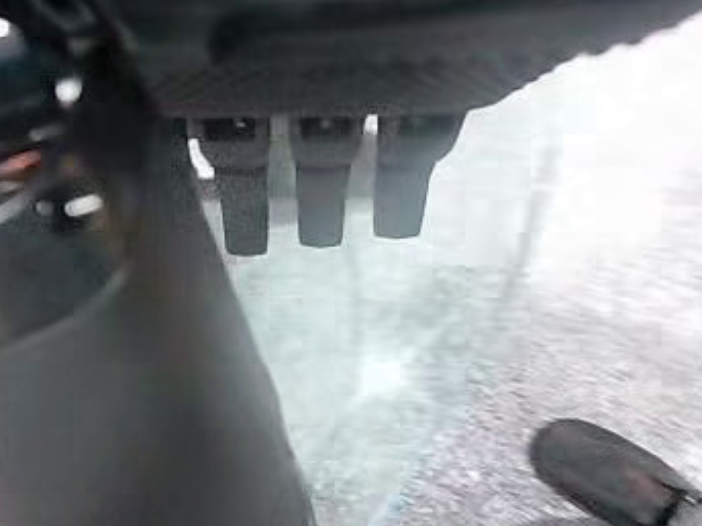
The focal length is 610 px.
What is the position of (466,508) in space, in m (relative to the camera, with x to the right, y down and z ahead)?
(0.108, 0.237, 0.607)

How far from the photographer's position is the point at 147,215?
0.059 meters

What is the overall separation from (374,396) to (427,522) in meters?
0.131

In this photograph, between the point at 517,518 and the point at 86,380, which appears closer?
the point at 86,380

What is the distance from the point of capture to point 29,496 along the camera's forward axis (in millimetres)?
61

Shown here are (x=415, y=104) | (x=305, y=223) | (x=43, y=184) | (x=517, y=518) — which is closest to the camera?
(x=43, y=184)

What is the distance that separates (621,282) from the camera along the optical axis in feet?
2.000

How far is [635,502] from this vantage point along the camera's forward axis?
1.757ft

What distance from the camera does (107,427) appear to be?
0.060m

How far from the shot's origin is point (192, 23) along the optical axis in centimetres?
5.5

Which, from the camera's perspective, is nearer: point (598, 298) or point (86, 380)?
point (86, 380)

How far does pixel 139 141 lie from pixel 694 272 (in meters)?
0.624

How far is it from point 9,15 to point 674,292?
2.070ft

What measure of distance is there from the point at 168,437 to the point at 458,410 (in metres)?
0.587

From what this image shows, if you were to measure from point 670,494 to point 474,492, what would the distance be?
0.160 meters

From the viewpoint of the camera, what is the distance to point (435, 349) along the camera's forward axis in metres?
0.643

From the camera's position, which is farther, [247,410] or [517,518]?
[517,518]

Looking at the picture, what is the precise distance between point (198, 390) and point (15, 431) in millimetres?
19

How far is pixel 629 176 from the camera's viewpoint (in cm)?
62.5

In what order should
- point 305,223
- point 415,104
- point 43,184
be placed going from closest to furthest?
point 43,184
point 415,104
point 305,223

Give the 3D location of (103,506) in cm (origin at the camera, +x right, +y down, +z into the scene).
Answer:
(-2.7, 2.7, 6.5)

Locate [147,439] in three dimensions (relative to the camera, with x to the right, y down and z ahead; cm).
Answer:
(-2.2, 1.9, 6.4)

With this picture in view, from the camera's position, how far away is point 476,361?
631 millimetres
